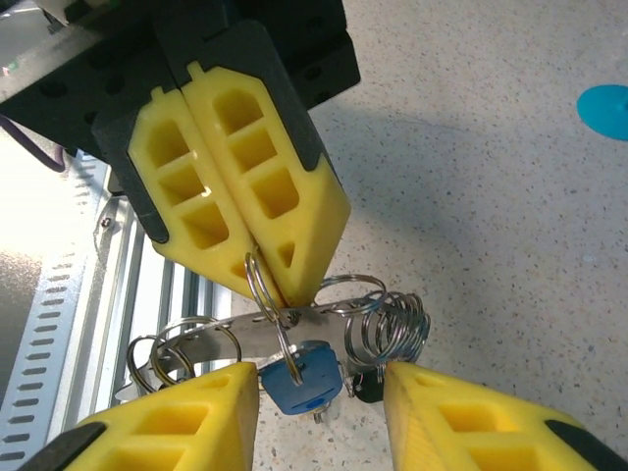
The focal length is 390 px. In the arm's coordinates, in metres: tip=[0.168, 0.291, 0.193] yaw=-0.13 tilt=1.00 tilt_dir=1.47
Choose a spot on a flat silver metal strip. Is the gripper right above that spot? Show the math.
Flat silver metal strip: pixel (245, 337)
Going straight down, the gripper lands at: (334, 435)
Gap right in the image ≈ -0.022 m
Gap up in the image ≈ 0.016 m
Image right, in the arm's axes = (cos(yaw), sin(yaw)) = (cos(-0.13), sin(-0.13)) = (0.992, -0.130)
Image up, in the arm's axes = (-sin(yaw), cos(yaw)) = (0.130, 0.992)
Move = gap right * image right + gap up * image up = -0.022 * (0.992, -0.130) + 0.016 * (0.130, 0.992) = (-0.020, 0.019) m
Goal = tip + move = (0.168, 0.291) + (-0.020, 0.019) = (0.148, 0.310) m
Length of the move = sqrt((-0.020)^2 + 0.019^2) = 0.028 m
Lined up (within 0.02 m)? 0.028 >= 0.02, so no
